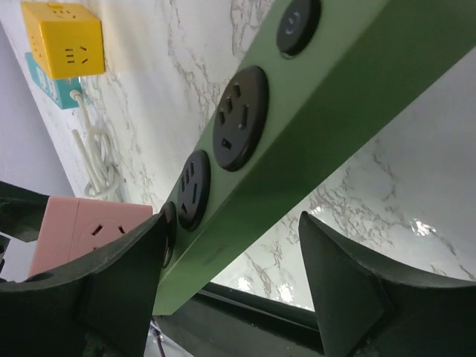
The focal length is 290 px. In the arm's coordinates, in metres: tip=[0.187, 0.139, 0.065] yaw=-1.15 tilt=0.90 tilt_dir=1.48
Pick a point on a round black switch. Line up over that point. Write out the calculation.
Round black switch: pixel (297, 26)
Going straight down, the gripper lands at: (233, 219)
Gap right in the picture ~ 0.038 m
Gap up in the picture ~ 0.088 m
Picture right, in the arm's axes = (cos(yaw), sin(yaw)) = (cos(-1.15), sin(-1.15)) = (0.408, -0.913)
Picture up, in the arm's axes = (-sin(yaw), cos(yaw)) = (0.913, 0.408)
Move = gap right * picture right + gap up * picture up = 0.038 * (0.408, -0.913) + 0.088 * (0.913, 0.408) = (0.096, 0.001) m
Target = tip + move = (0.187, 0.139) + (0.096, 0.001) = (0.283, 0.140) m
Distance to move = sqrt(0.096**2 + 0.001**2) = 0.096 m
Lined up before moving (within 0.02 m)? 0.096 >= 0.02, so no
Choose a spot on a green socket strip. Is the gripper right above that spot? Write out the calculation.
Green socket strip: pixel (335, 111)
Going straight down, the gripper lands at: (233, 219)
Gap right in the picture ~ 0.053 m
Gap up in the picture ~ 0.067 m
Picture right, in the arm's axes = (cos(yaw), sin(yaw)) = (cos(-1.15), sin(-1.15)) = (0.408, -0.913)
Picture up, in the arm's axes = (-sin(yaw), cos(yaw)) = (0.913, 0.408)
Move = gap right * picture right + gap up * picture up = 0.053 * (0.408, -0.913) + 0.067 * (0.913, 0.408) = (0.083, -0.021) m
Target = tip + move = (0.187, 0.139) + (0.083, -0.021) = (0.270, 0.118) m
Distance to move = sqrt(0.083**2 + (-0.021)**2) = 0.086 m
Lined up (within 0.02 m)? 0.086 >= 0.02, so no
